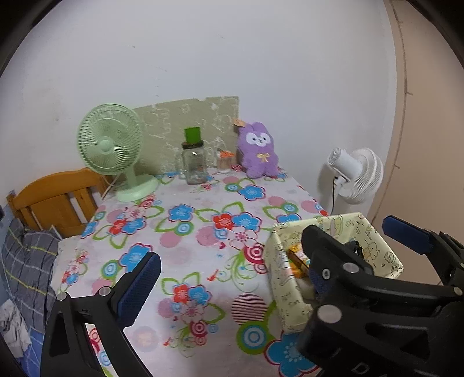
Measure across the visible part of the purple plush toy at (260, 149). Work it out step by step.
Actual size ≈ 11.7 cm
Opposite edges: (242, 154), (273, 146)
Apparent size = √((273 - 242)² + (154 - 146)²) = 32 px
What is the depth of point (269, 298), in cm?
26.4
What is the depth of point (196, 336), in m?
0.209
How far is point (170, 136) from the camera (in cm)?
62.0
